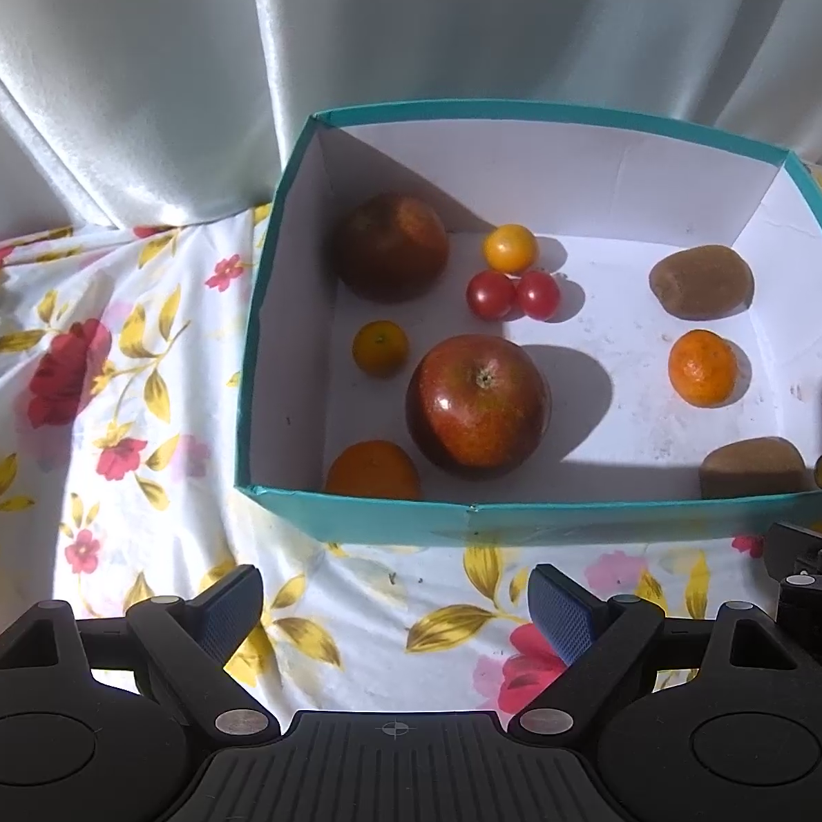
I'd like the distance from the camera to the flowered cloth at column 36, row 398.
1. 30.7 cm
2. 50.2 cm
1.
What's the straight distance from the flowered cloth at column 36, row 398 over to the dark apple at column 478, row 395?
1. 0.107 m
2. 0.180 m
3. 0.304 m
3.
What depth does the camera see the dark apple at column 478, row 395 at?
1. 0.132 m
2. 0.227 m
2.
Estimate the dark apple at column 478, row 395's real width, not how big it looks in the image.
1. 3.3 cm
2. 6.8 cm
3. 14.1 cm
2.
